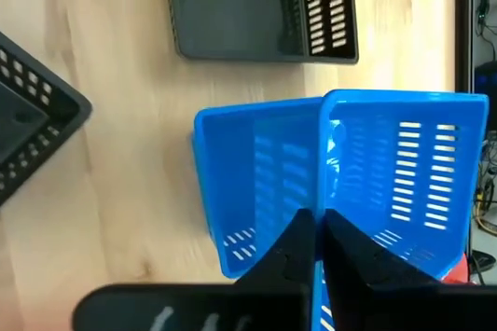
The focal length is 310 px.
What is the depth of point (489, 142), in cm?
240.1
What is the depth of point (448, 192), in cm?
20.4
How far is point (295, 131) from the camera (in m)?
0.12
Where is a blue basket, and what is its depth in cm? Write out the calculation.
Position in the image: (364, 153)
Endpoints: (200, 183), (473, 184)
Size in the image = √((473 − 200)² + (184 − 183)²) = 273 px
Actual size ≈ 17.5 cm
Distance = focal length × actual size ÷ size in the image = 310 × 17.5 ÷ 273 = 19.9 cm
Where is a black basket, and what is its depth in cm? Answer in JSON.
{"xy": [38, 110], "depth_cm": 17.6}
